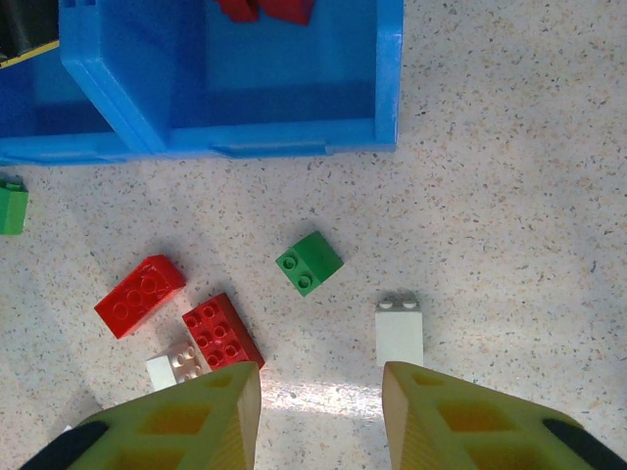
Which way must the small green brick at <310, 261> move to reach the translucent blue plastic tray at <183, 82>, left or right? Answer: left
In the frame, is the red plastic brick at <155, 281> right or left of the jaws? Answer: left
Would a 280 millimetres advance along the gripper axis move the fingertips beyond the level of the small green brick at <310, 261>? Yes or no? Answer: Yes.
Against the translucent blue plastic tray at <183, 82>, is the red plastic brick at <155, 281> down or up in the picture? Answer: down
